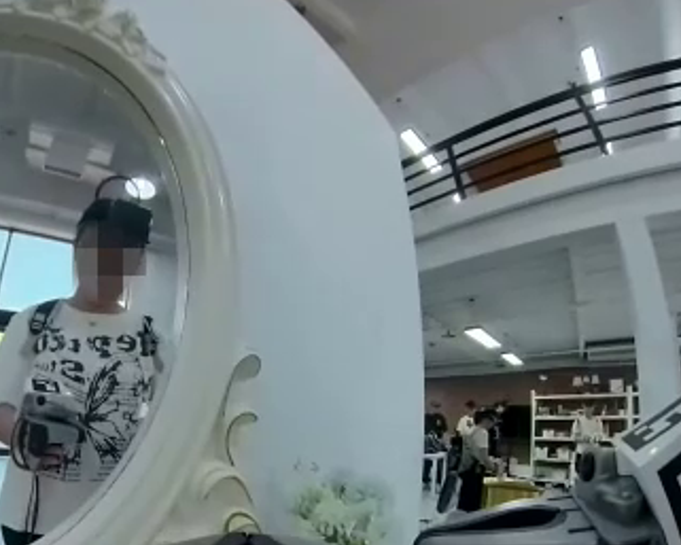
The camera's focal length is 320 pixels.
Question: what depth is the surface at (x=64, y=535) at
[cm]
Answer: 12.5 cm

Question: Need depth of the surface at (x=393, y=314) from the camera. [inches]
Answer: 26.7 in

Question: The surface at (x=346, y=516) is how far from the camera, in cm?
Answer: 26.8 cm

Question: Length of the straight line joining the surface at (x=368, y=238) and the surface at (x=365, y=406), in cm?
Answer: 31.6 cm

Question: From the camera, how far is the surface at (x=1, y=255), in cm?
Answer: 17.8 cm

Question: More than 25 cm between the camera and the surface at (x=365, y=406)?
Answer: Yes

